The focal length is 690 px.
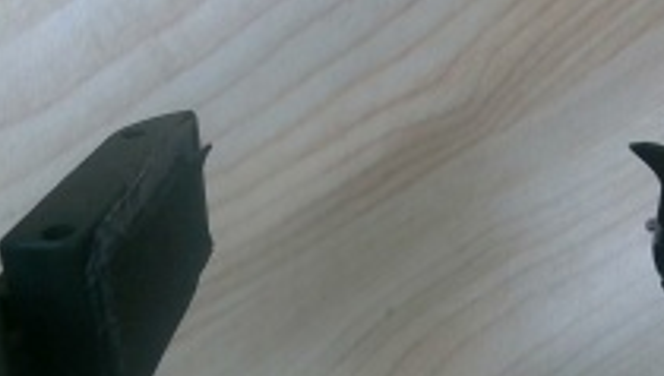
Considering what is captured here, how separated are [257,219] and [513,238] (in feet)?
0.206

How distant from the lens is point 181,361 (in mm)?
171

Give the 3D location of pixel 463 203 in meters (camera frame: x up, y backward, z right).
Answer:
(-0.004, -0.166, 0.032)

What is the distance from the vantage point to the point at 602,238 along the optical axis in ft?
0.536

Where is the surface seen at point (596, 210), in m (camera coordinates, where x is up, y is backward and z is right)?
(-0.005, -0.164, 0.065)

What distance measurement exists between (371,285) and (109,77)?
83 mm

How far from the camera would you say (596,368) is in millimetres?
163

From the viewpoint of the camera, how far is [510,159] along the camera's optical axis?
16.6 cm

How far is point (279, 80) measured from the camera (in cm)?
17.1

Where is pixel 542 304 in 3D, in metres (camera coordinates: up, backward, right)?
(-0.028, -0.164, 0.051)

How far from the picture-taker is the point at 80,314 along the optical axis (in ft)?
0.251

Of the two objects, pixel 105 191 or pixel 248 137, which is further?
pixel 248 137

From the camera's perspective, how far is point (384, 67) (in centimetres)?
16.9

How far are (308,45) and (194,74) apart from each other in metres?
0.029

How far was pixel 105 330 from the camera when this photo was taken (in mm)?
78

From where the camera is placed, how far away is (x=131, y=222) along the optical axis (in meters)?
0.084

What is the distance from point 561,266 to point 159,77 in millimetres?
109

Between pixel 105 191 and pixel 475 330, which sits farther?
pixel 475 330

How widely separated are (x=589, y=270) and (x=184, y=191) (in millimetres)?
105
